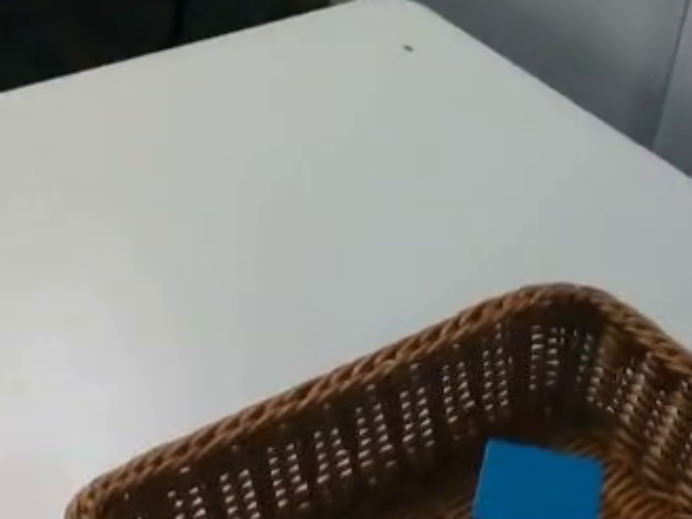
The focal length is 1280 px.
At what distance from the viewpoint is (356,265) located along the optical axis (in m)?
0.76

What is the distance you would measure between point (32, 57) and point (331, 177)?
1.86 m

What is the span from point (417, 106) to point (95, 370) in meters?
0.35

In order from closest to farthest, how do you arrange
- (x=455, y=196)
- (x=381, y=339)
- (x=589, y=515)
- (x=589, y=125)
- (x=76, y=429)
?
(x=589, y=515), (x=76, y=429), (x=381, y=339), (x=455, y=196), (x=589, y=125)

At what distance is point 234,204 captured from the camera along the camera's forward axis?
799mm

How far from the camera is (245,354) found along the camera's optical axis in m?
0.69

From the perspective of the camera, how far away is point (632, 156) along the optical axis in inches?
34.62

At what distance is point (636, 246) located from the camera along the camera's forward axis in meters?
0.79

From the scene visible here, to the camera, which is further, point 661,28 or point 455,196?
point 661,28

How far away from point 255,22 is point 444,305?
1990mm

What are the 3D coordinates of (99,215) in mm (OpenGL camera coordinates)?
(-148, 26, -779)

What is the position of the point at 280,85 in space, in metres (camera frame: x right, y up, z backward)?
(-0.046, 0.124, -0.922)

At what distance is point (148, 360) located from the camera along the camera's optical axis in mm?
677

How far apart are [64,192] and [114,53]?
1.85 metres

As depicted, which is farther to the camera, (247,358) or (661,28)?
(661,28)

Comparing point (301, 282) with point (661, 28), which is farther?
point (661, 28)

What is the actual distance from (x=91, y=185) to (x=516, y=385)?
0.31 metres

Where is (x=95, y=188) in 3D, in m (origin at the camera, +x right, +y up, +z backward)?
(-0.155, 0.044, -0.803)

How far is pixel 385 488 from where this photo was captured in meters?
0.60

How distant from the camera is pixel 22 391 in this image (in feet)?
2.14

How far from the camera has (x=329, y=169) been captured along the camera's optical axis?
2.754 feet

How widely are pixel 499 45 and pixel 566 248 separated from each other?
33.9 centimetres

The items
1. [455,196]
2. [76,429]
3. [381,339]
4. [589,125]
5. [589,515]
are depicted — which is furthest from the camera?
[589,125]
